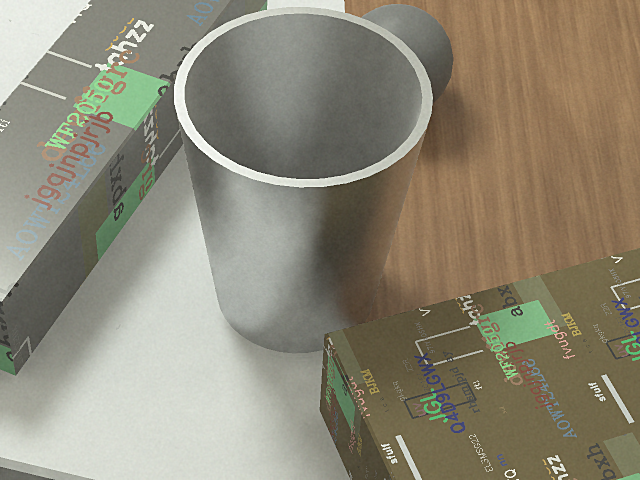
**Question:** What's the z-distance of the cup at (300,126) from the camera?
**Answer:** I'd say 0.497 m.

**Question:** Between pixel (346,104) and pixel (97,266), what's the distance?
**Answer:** I get 0.101 m.

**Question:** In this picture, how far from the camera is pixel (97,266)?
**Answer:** Estimated at 0.518 m.

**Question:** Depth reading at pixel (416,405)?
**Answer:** It's about 0.437 m away.

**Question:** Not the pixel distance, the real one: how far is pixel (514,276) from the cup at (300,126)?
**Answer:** 0.089 m or so.

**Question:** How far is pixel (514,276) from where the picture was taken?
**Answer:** Its depth is about 0.521 m.

